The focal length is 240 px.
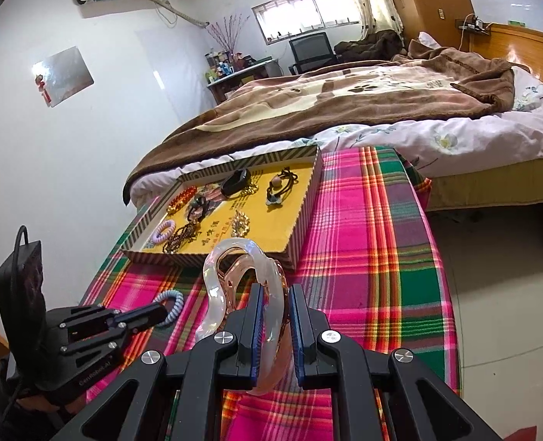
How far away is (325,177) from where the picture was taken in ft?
1.16

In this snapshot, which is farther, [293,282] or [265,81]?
[265,81]

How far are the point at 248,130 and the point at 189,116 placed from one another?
1.59 meters

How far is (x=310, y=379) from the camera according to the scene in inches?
2.40

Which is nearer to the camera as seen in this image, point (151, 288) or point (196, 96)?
point (151, 288)

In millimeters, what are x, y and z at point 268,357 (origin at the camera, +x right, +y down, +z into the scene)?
(-1, 61, 94)

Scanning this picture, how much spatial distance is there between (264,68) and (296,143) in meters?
2.09

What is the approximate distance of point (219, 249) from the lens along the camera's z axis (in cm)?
14.3

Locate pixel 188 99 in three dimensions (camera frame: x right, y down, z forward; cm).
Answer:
(-82.9, -121.3, 204.8)

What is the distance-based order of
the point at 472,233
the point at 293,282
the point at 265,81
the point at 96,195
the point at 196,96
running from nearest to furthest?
the point at 293,282 → the point at 472,233 → the point at 96,195 → the point at 265,81 → the point at 196,96

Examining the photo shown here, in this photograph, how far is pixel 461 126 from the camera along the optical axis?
1.427 ft

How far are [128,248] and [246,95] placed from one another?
3.562ft

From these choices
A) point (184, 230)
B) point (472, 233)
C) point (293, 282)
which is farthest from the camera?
point (472, 233)

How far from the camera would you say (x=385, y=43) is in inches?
63.07

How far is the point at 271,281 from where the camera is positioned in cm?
11.5

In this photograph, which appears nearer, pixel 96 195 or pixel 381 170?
pixel 381 170

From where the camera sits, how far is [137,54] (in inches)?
55.75

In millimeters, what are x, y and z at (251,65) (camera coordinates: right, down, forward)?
(-229, -1770, 2289)

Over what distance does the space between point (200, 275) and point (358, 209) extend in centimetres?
21.6

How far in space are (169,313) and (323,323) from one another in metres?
0.23

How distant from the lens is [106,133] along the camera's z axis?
127.8cm

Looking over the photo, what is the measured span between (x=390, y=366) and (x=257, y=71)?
2.75 m

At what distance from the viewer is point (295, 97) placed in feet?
3.29
